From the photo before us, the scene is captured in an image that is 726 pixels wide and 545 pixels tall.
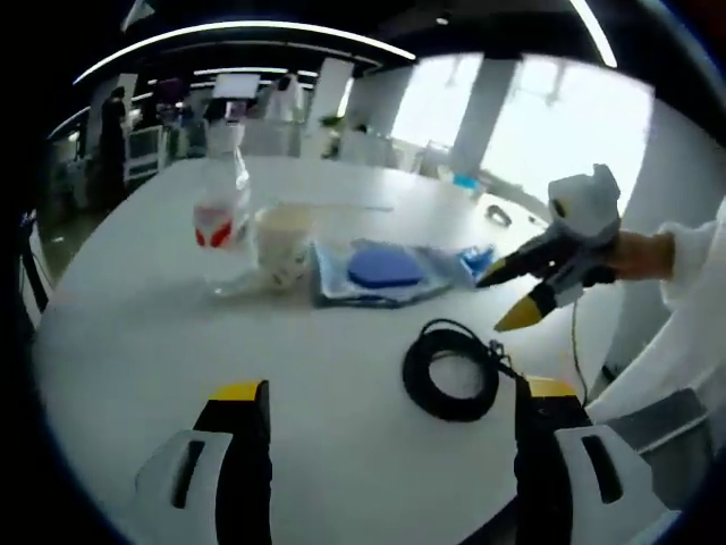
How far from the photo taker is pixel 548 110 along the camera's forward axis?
1651mm

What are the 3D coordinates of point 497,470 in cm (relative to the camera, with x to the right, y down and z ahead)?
(9.7, 16.6, 14.3)

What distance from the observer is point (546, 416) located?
64 millimetres

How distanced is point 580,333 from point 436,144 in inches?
74.77

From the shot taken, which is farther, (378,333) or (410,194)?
(410,194)

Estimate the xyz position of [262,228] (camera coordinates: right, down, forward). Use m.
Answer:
(-0.118, -0.048, 0.206)

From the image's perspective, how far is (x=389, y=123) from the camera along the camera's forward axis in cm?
384.3

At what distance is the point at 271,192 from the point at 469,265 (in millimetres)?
464

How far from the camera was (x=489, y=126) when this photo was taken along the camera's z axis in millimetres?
2297

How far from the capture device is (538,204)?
2.00 meters

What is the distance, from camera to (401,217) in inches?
22.22

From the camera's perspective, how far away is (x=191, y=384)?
5.29 inches

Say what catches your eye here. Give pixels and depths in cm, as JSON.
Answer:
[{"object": "white pillar", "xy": [482, 108], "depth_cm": 230.4}]

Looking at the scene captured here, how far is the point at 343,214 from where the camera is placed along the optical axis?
0.49 meters

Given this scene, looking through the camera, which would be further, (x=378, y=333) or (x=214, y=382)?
(x=378, y=333)

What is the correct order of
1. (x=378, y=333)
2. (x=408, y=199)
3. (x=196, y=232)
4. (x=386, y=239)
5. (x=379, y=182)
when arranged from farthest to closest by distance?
1. (x=379, y=182)
2. (x=408, y=199)
3. (x=386, y=239)
4. (x=378, y=333)
5. (x=196, y=232)

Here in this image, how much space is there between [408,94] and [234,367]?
4.69m

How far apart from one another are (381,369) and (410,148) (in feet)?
13.00
